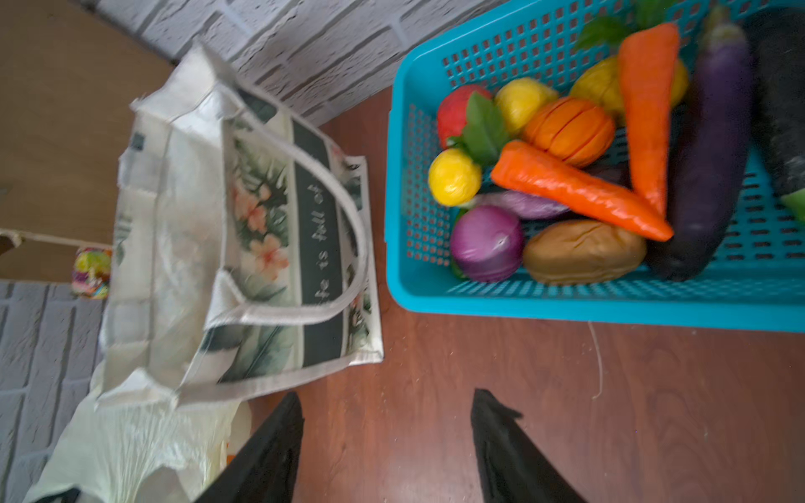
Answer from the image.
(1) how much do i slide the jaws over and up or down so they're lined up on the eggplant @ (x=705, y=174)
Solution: Right: 23.6 centimetres; up: 3.8 centimetres.
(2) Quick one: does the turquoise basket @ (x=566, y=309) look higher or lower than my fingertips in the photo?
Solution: Higher.
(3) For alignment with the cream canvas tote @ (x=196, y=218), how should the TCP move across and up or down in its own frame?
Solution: Left: 20.9 centimetres; down: 3.1 centimetres.
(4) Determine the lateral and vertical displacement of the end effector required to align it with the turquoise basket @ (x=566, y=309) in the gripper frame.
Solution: Right: 12.8 centimetres; down: 3.9 centimetres.
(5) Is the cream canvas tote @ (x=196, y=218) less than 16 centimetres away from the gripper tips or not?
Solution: No.
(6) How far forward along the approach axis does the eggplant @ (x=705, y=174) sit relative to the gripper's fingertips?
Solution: 14.2 centimetres.
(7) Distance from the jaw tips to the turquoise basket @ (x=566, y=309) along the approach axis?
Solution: 9.4 centimetres.
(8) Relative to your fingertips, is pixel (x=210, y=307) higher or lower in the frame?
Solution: Higher.
